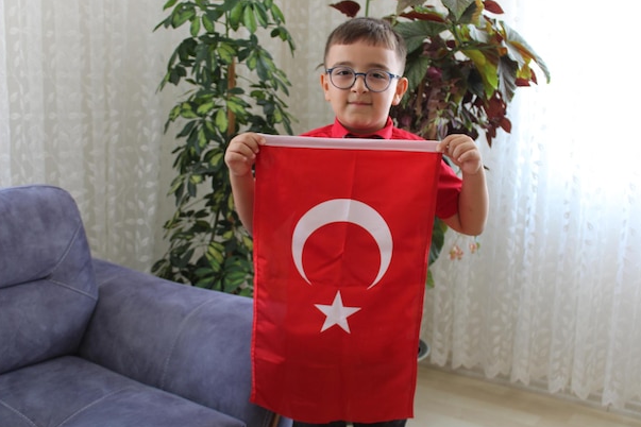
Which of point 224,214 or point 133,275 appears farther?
point 224,214

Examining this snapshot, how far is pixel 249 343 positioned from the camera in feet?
5.46

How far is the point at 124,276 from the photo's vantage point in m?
2.02

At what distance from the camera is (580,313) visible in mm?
2555

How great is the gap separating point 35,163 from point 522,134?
1730mm

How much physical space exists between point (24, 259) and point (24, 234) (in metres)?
0.07

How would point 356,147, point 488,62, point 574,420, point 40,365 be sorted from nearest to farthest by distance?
1. point 356,147
2. point 40,365
3. point 488,62
4. point 574,420

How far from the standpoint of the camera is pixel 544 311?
2.66 metres

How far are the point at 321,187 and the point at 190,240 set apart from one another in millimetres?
1430

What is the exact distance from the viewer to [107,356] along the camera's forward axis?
1865mm

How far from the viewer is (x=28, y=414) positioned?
5.09ft

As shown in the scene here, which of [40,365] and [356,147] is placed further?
[40,365]

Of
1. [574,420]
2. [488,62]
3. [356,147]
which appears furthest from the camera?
[574,420]

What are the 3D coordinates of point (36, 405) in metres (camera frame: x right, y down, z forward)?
(-0.65, 0.44, 1.59)

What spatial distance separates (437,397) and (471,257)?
1.85 feet

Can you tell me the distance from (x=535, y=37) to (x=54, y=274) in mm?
1808

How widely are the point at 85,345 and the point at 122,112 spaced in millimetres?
1008

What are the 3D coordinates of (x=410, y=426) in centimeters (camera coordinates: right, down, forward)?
(32, 75, 247)

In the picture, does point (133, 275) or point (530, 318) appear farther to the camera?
point (530, 318)

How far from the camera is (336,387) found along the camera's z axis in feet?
4.60

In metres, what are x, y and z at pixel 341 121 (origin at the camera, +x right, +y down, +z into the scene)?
(0.04, -0.19, 1.46)

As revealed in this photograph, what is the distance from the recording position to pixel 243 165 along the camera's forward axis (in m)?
1.39

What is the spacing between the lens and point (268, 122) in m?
2.52
